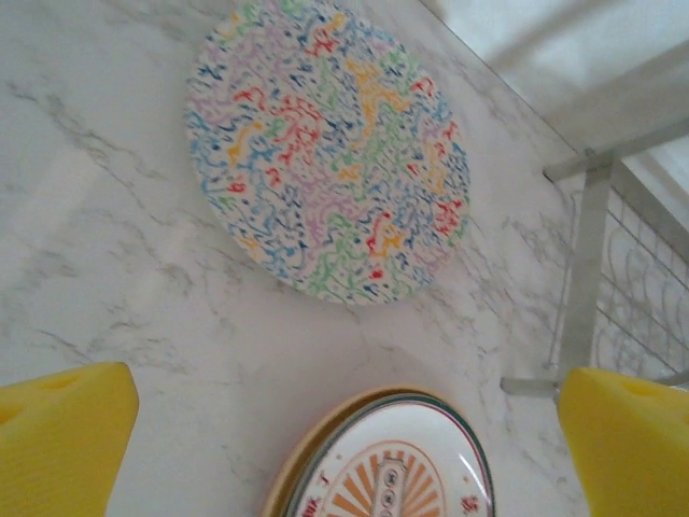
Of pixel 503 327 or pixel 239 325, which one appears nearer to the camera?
pixel 239 325

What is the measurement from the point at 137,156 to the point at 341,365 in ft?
0.662

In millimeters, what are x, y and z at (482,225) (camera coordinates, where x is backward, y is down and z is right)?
(-427, -31, 142)

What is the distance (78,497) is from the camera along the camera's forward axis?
7.7 centimetres

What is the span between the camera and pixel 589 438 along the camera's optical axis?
0.277 feet

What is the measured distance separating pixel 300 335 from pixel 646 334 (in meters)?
0.492

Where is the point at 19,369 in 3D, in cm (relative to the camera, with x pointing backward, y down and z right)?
(-22.0, 6.0, -17.0)

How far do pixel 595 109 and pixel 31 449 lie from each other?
57.9 cm

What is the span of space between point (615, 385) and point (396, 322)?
0.884 feet

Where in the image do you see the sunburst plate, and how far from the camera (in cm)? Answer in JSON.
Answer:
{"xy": [393, 463], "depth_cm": 30.3}

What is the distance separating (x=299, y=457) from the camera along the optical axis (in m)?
0.249

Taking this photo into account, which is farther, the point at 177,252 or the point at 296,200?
the point at 296,200

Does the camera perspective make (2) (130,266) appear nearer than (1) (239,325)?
Yes

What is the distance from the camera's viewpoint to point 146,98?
11.12 inches

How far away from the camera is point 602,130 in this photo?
1.669 feet

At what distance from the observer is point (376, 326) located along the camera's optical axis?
1.106ft

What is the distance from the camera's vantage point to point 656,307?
1.875 feet

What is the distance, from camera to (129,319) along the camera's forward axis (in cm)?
25.0

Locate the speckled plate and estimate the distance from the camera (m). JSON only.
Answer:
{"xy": [328, 151], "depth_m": 0.329}
